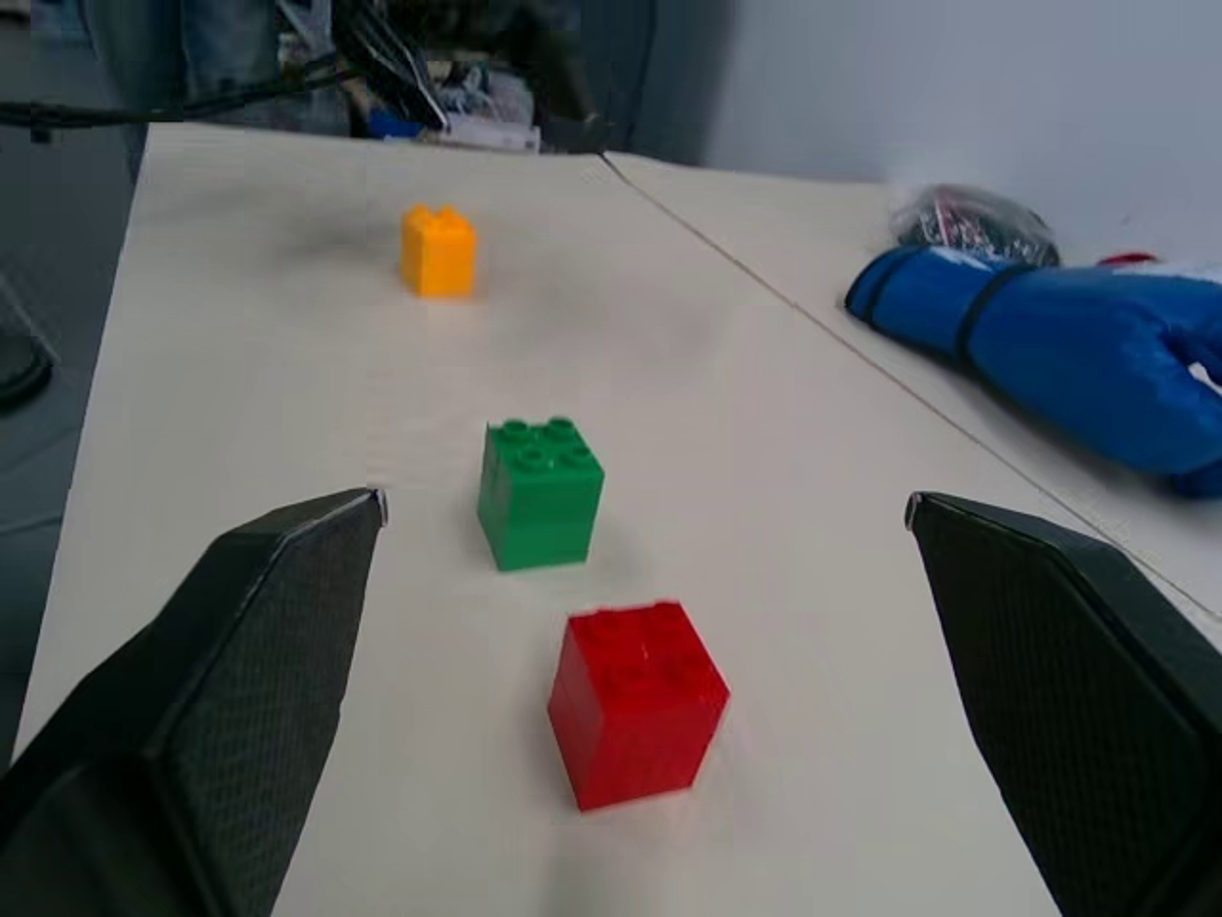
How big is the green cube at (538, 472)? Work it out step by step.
Actual span ≈ 4.5 cm
Endpoints: (535, 424), (545, 563)
Span in pixels = √((545 − 535)² + (563 − 424)²) = 139 px
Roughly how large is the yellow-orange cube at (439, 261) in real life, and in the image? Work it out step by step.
Actual span ≈ 4.4 cm
Endpoints: (439, 211), (439, 297)
Span in pixels = 297 − 211 = 86 px
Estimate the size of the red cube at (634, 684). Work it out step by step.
Actual span ≈ 4.4 cm
Endpoints: (618, 610), (658, 791)
Span in pixels = √((658 − 618)² + (791 − 610)²) = 185 px
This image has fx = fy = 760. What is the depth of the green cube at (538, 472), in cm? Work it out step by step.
Distance = focal length × actual span / span in pixels = 760 × 4.5 / 139 = 24.6 cm
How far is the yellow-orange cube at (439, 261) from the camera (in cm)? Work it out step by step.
Distance = focal length × actual span / span in pixels = 760 × 4.4 / 86 = 38.9 cm
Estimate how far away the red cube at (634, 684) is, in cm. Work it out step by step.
Distance = focal length × actual span / span in pixels = 760 × 4.4 / 185 = 18.1 cm
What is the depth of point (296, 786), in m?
0.072
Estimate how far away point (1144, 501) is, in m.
0.358
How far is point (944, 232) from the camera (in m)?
0.623
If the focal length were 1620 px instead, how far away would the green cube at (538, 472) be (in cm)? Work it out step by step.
Distance = focal length × actual span / span in pixels = 1620 × 4.5 / 139 = 52.4 cm
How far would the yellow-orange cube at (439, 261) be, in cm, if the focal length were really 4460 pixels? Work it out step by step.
Distance = focal length × actual span / span in pixels = 4460 × 4.4 / 86 = 228.2 cm
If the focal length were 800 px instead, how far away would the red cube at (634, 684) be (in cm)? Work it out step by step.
Distance = focal length × actual span / span in pixels = 800 × 4.4 / 185 = 19.0 cm
